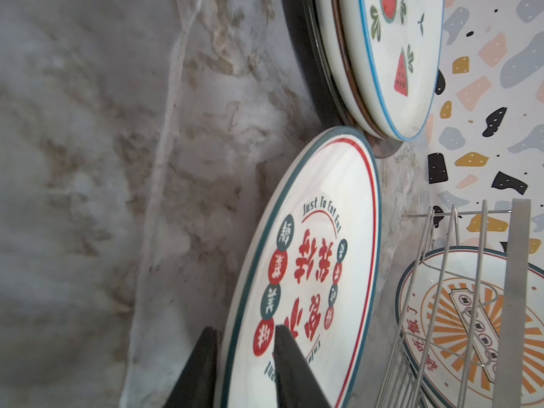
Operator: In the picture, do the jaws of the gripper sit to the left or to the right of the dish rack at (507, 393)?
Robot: Left.
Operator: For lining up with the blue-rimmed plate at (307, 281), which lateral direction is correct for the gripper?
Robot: Right.
